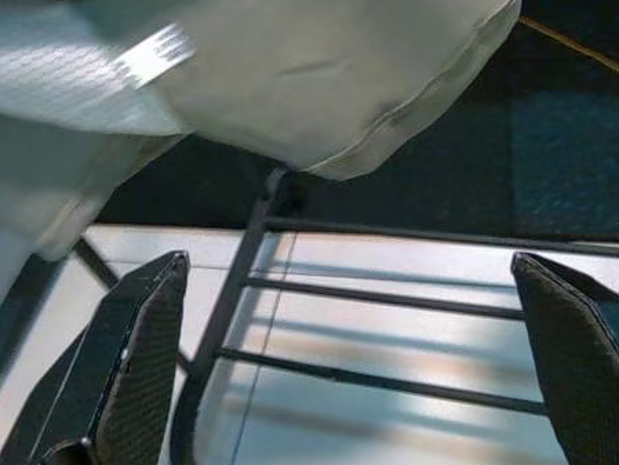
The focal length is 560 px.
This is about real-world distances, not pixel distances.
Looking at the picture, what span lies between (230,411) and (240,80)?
642 millimetres

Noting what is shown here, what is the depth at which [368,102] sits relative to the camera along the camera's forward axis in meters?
0.257

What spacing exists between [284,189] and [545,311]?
0.809m

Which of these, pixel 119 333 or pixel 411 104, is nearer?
pixel 119 333

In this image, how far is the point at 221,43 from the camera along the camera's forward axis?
0.235m

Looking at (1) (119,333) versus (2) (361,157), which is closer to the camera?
(1) (119,333)

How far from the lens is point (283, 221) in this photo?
2.762 ft

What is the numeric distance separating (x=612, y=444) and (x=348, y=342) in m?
0.750

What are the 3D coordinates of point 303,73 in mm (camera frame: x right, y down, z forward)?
(-3, -71, 245)

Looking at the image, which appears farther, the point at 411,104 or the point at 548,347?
the point at 411,104

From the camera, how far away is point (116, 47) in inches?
8.99

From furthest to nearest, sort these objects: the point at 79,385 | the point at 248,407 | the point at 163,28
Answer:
the point at 248,407 → the point at 163,28 → the point at 79,385

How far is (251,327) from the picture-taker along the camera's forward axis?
86.2cm

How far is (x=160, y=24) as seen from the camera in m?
0.229

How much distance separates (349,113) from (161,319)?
182 millimetres

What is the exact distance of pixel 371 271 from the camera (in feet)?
2.889

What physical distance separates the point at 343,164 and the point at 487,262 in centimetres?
63.2

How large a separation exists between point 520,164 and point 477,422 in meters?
0.440

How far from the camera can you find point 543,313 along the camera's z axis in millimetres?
101

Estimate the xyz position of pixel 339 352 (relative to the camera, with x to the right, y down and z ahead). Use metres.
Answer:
(0.043, 0.171, 0.811)

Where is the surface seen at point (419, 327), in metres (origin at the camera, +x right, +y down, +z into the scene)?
(0.158, 0.135, 0.811)

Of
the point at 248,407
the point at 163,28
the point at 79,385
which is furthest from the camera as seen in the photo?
the point at 248,407

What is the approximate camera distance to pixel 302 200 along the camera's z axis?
1003 millimetres
